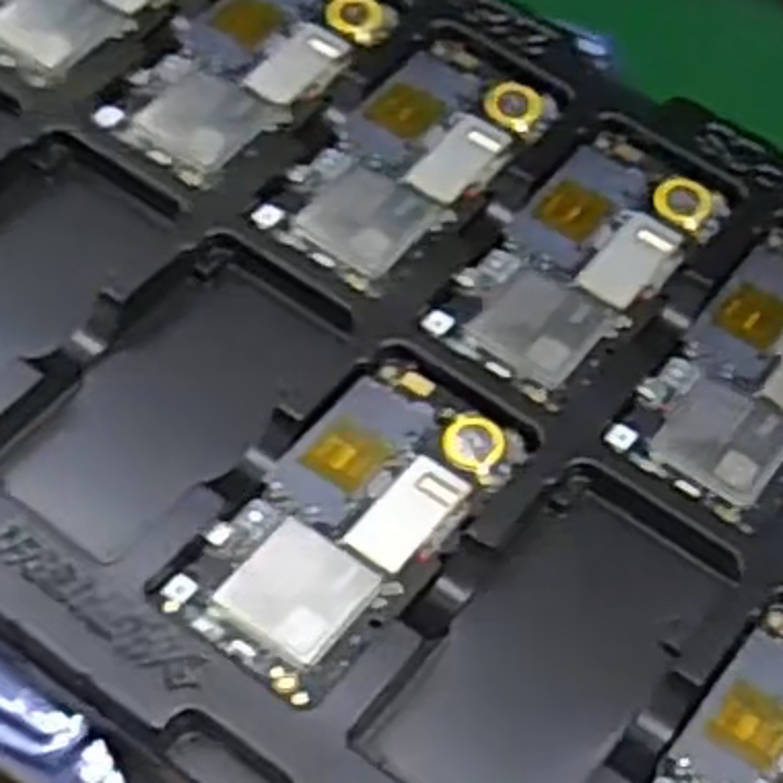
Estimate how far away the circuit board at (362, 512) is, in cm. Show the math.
Opposite edges: (464, 402), (224, 656)
Physical size ≈ 11.9 cm
Size in pixels = √((464 − 224)² + (656 − 402)²) = 349 px
Focal length ≈ 1240 px
Depth = focal length × physical size ÷ size in pixels = 1240 × 11.9 ÷ 349 = 42.3 cm
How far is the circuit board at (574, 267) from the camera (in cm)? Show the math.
Opposite edges: (670, 166), (487, 371)
Physical size ≈ 10.6 cm
Size in pixels = √((670 − 487)² + (371 − 166)²) = 275 px
Depth = focal length × physical size ÷ size in pixels = 1240 × 10.6 ÷ 275 = 47.8 cm
